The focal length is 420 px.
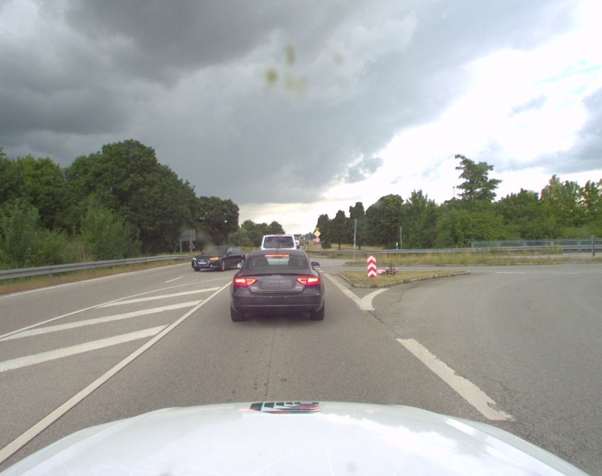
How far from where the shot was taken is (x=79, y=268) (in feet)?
63.1

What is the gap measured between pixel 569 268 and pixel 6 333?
86.4 ft

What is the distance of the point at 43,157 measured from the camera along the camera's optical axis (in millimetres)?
43837

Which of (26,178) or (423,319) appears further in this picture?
(26,178)

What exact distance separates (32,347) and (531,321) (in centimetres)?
851

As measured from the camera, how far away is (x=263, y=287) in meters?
7.48

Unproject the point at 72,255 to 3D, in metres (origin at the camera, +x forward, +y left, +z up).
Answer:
(21.80, 12.16, -0.94)

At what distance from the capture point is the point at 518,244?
38.9 m

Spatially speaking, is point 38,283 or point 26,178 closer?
point 38,283

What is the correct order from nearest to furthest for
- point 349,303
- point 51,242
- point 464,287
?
point 349,303 < point 464,287 < point 51,242

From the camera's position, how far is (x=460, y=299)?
10976 millimetres

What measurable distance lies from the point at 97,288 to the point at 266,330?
10.1 metres

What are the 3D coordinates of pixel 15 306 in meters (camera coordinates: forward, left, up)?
(10.40, 7.30, -1.73)

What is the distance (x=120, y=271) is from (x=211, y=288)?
37.3 ft

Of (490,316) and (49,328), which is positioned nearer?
(49,328)

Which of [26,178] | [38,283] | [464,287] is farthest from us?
[26,178]

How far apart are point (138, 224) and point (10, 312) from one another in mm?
33245

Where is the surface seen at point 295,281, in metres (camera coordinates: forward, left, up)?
(7.52, 0.11, -0.76)

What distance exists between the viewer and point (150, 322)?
813 centimetres

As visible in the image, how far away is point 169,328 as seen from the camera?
24.8ft

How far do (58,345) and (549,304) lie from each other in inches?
407

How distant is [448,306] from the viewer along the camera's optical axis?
9850 mm

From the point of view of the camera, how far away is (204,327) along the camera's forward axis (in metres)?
7.64
